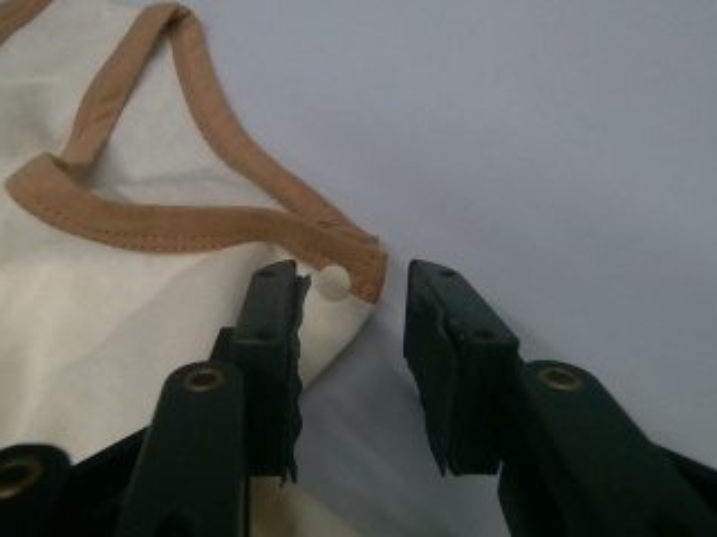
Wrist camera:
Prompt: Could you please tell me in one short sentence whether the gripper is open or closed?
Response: The gripper is open.

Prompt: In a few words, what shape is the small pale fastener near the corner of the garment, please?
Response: Round, like a disc.

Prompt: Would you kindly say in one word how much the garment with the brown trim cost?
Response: Unknown

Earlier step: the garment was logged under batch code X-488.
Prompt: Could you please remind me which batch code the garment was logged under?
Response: Batch code X-488.

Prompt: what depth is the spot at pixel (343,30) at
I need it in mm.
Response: 166 mm

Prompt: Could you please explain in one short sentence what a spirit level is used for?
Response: A spirit level is used to check whether a surface is level or upright.

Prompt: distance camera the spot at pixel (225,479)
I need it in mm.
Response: 51 mm

